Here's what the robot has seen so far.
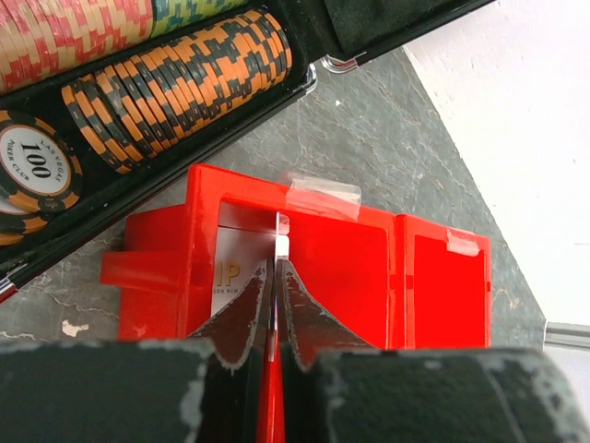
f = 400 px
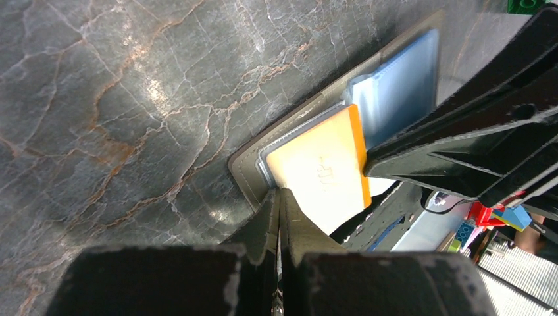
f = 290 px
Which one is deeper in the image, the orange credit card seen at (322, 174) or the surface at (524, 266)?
surface at (524, 266)
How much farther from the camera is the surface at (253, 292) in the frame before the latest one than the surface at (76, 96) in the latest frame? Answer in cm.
3.3
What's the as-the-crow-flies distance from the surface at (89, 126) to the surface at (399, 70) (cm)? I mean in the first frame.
31.1
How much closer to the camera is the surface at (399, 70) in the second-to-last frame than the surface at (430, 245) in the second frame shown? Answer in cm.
18.3
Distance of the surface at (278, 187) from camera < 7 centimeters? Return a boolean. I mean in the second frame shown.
false
